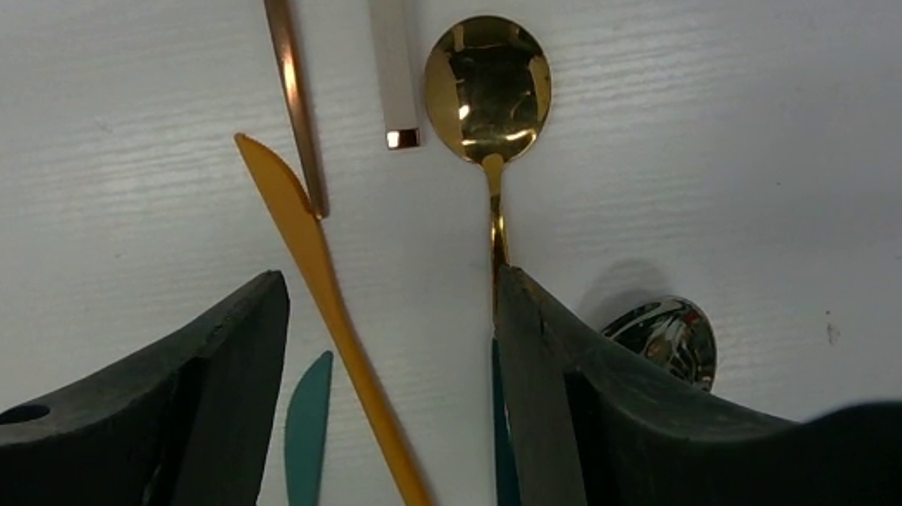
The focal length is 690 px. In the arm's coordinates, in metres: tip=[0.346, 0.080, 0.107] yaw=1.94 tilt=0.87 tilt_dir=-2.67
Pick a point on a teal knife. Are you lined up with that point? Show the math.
Teal knife: at (304, 425)
Going straight down, the gripper lands at: (430, 251)
Offset right in the picture ~ -0.045 m
Offset up in the picture ~ -0.062 m
Picture right, in the arm's axes = (cos(yaw), sin(yaw)) = (cos(1.94), sin(1.94)) = (-0.361, 0.933)
Picture up, in the arm's axes = (-sin(yaw), cos(yaw)) = (-0.933, -0.361)
Move = offset right * picture right + offset up * picture up = -0.045 * (-0.361, 0.933) + (-0.062) * (-0.933, -0.361) = (0.074, -0.020) m
Goal = tip + move = (0.346, 0.080) + (0.074, -0.020) = (0.420, 0.060) m
Distance to move = sqrt(0.074**2 + (-0.020)**2) = 0.077 m
Lined up (within 0.02 m)? 0.077 >= 0.02, so no
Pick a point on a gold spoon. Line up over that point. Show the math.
Gold spoon: at (486, 88)
Going straight down, the gripper lands at: (430, 251)
Offset right in the picture ~ 0.019 m
Offset up in the picture ~ 0.052 m
Picture right, in the arm's axes = (cos(yaw), sin(yaw)) = (cos(1.94), sin(1.94)) = (-0.361, 0.933)
Picture up, in the arm's axes = (-sin(yaw), cos(yaw)) = (-0.933, -0.361)
Move = offset right * picture right + offset up * picture up = 0.019 * (-0.361, 0.933) + 0.052 * (-0.933, -0.361) = (-0.055, -0.001) m
Goal = tip + move = (0.346, 0.080) + (-0.055, -0.001) = (0.291, 0.079) m
Distance to move = sqrt((-0.055)**2 + (-0.001)**2) = 0.055 m
Lined up before moving (within 0.02 m)? 0.055 >= 0.02, so no
